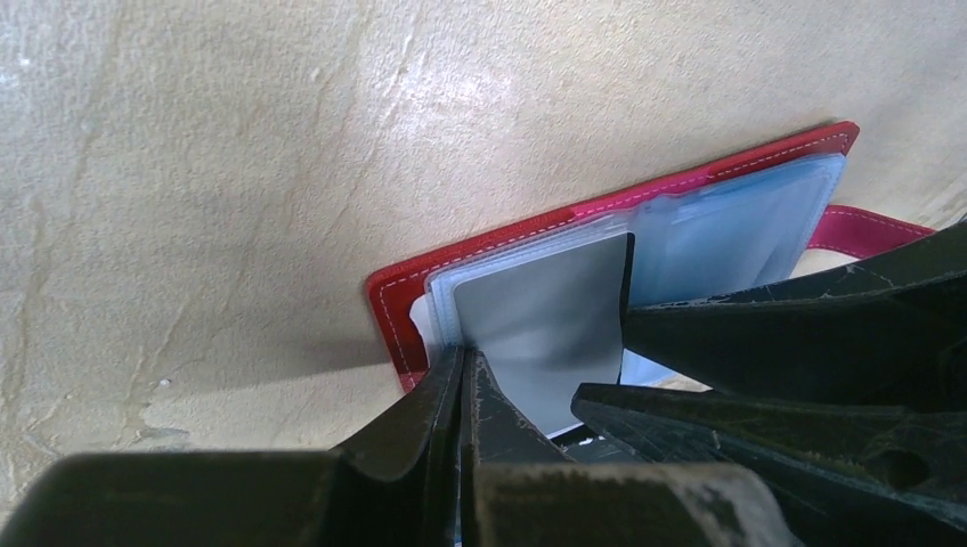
How far in front of the tool tip does the red cover at <858, 233> sit along the gripper's pointing direction, ignoring sideways offset (meters)? Number only.
Answer: 0.060
need to line the fingers up with the grey card, which way, left or right?
Answer: right
Need the left-right offset of the red cover at <858, 233> wrt the fingertips. In meters, please. Number only. Use signs: + is right.
Answer: 0.153
If we only count the gripper's forward direction, how far is the grey card from the fingertips (meters)? Number only.
Answer: 0.009
